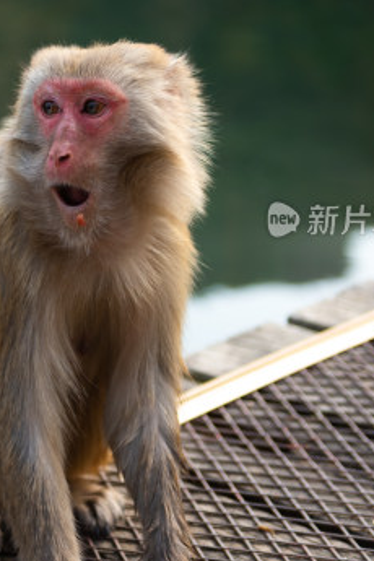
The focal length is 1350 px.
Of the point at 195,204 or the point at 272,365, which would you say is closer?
the point at 195,204

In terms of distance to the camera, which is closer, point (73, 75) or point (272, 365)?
point (73, 75)

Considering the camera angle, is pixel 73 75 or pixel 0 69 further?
pixel 0 69

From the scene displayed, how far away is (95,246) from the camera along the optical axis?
2.63 metres

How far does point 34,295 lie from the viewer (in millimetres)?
2622

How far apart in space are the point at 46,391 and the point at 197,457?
2.28ft

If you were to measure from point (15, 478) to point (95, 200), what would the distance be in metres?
0.56

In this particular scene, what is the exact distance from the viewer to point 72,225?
2.55 m

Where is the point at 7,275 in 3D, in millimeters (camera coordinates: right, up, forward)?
(-352, 9, 2628)

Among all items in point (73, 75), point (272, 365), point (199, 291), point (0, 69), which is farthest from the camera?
point (0, 69)

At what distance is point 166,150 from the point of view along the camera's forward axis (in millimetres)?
2599

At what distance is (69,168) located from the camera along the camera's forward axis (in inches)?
98.1

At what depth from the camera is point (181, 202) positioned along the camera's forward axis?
2.68 meters

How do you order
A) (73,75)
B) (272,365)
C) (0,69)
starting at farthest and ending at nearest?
(0,69)
(272,365)
(73,75)

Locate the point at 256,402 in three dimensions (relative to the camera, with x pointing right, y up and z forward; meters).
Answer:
(0.17, -0.31, 3.47)

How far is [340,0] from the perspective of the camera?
8.51 metres

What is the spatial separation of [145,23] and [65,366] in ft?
18.6

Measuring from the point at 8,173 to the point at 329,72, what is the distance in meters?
4.95

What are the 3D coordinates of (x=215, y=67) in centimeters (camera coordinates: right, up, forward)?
(16, 117, 741)

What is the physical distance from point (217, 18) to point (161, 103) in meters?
5.77

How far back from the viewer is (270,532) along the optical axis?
2962 millimetres

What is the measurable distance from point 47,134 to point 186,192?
320mm

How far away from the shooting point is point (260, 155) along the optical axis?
6.29 m
